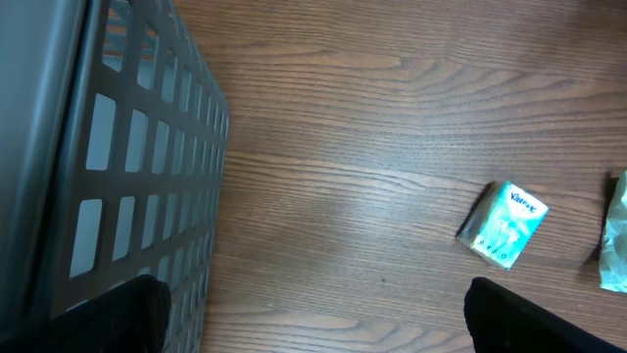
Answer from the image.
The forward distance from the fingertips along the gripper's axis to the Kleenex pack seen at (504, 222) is 19 cm.
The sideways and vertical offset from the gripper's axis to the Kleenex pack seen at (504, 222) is 18 cm to the right and 10 cm down.
